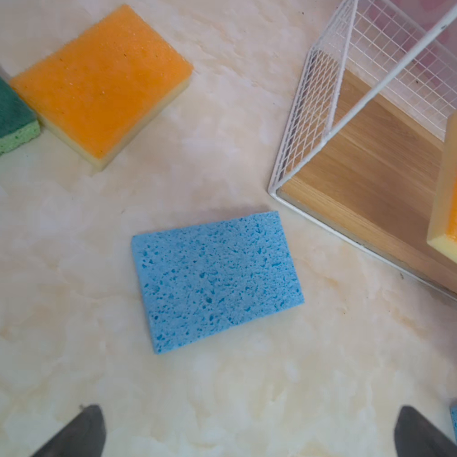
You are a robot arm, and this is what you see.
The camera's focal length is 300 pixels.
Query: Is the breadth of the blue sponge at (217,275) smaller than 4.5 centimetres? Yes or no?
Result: no
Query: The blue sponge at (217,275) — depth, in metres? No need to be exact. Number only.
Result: 0.22
